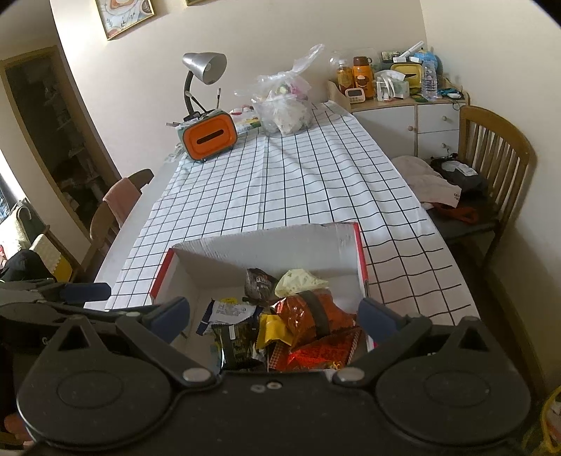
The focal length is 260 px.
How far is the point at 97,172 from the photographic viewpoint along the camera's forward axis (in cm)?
260.9

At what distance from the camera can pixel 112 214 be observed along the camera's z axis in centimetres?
86.3

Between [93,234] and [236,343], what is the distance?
2.414 ft

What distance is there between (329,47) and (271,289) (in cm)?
116.1

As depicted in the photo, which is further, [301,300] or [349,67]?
[349,67]

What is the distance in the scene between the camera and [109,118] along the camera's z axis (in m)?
1.101

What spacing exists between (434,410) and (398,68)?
4.152 feet

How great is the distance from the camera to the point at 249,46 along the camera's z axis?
953mm

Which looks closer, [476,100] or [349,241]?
[349,241]

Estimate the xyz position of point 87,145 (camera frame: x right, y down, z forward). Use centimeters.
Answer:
(-217.3, -108.2, 229.3)

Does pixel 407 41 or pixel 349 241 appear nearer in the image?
pixel 349 241

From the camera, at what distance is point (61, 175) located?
8.374 ft

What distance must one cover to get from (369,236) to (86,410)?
454 mm

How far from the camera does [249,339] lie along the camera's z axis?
301mm

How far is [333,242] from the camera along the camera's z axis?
1.135 feet

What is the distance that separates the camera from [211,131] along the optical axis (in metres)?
0.819

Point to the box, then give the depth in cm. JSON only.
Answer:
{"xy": [217, 259], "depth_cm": 38.9}

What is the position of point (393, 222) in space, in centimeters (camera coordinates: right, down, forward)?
(21.7, -2.9, 44.5)
